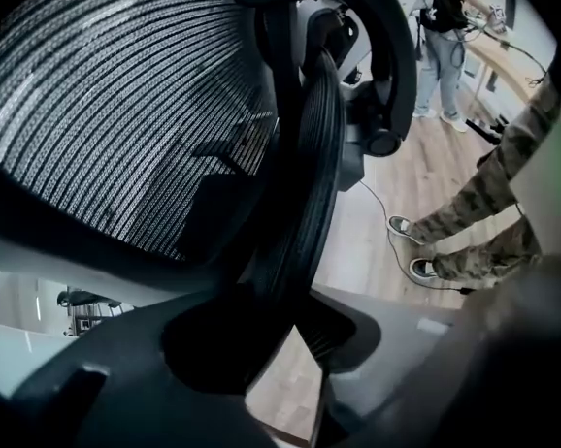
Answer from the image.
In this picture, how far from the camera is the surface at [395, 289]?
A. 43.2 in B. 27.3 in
B
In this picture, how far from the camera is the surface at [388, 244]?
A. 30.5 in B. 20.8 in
A
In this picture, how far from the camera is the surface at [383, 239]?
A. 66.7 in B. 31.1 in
B
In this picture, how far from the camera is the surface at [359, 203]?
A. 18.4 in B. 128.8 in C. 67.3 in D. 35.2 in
D
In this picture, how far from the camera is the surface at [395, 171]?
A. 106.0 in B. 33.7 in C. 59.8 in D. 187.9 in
B
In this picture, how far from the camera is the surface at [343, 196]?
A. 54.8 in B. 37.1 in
B
